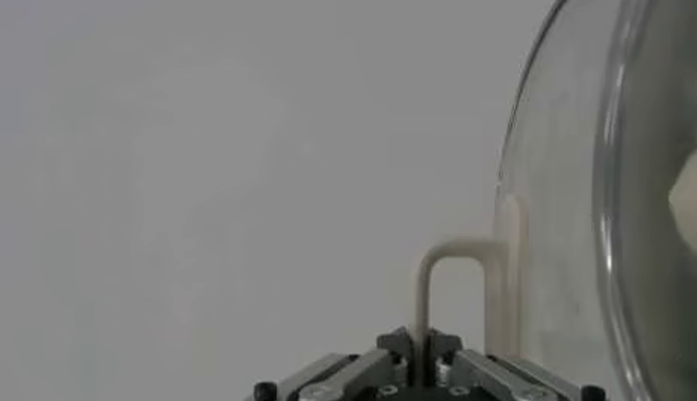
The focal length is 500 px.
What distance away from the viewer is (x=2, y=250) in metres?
0.56

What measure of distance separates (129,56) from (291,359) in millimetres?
356

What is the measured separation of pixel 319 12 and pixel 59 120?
29.7 cm

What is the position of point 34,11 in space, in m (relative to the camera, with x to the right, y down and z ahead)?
(-0.330, -0.198, 0.557)

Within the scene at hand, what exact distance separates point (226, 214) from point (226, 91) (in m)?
0.13

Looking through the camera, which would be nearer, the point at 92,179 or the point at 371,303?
the point at 371,303

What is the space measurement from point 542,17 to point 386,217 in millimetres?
257

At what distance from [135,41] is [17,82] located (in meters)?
0.14

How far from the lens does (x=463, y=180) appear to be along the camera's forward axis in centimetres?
49.3

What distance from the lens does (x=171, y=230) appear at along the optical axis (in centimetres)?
52.9

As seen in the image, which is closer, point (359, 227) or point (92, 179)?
point (359, 227)

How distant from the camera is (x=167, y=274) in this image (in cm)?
52.8

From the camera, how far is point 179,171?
530mm

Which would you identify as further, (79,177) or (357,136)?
(79,177)

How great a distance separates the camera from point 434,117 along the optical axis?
500 mm

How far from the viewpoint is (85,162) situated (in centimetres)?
54.6

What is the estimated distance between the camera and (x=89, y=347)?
1.766ft

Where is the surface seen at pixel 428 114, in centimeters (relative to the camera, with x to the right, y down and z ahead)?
(8.1, -8.6, 50.0)

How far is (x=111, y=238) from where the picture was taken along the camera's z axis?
0.54 meters

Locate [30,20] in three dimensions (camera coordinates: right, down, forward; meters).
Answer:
(-0.333, -0.189, 0.557)

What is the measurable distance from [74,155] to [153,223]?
11.3cm
